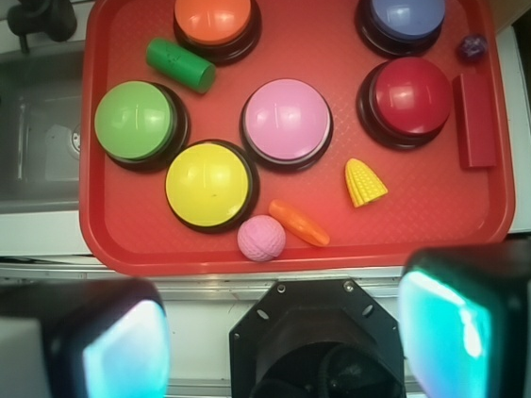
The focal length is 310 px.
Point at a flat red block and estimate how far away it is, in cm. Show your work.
Position in the image: (476, 122)
Edge pixels: (471, 75), (480, 168)
Apparent size = √((480 - 471)² + (168 - 75)²) = 93 px
Actual size ≈ 9.0 cm
Depth = focal length · actual size / apparent size = 310 · 9.0 / 93 = 30.0 cm
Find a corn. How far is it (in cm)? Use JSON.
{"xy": [365, 182], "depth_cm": 27.6}
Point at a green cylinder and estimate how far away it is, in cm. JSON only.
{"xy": [180, 64], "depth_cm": 27.6}
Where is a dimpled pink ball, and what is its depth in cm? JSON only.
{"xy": [261, 238], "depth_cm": 25.7}
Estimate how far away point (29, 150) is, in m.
0.30
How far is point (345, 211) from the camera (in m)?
0.29
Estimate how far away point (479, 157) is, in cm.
28.1
